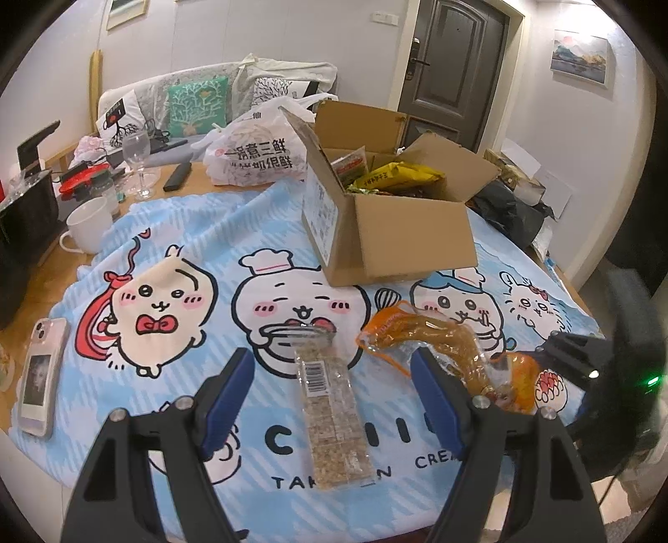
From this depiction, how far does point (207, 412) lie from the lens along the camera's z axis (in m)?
0.069

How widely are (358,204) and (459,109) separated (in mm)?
2237

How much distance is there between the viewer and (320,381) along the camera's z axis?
0.614 feet

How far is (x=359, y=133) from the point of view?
30.8cm

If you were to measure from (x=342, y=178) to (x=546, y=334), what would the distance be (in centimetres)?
36.5

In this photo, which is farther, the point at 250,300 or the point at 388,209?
the point at 250,300

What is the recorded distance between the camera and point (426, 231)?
0.218 meters

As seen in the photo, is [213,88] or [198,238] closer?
[198,238]

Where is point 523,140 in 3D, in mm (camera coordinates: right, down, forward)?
(1540, -1148, 1400)

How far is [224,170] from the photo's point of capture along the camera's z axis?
40.0 centimetres

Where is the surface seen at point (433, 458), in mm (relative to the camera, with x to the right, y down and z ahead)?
(81, 141, 158)

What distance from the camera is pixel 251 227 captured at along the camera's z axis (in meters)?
0.345

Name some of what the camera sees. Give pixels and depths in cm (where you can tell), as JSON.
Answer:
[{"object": "orange chicken-foot snack pack", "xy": [454, 359]}, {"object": "phone", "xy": [39, 375]}, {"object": "white mug", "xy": [90, 226]}, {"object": "clear-wrapped grain bar", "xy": [332, 411]}, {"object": "wine glass", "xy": [137, 163]}, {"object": "open cardboard box", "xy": [392, 217], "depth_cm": 21.0}]

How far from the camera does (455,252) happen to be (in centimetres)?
22.6

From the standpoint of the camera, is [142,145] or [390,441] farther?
[142,145]

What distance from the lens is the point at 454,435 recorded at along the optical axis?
65 mm

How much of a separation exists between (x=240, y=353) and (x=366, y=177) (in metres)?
0.247

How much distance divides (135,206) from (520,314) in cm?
68.4
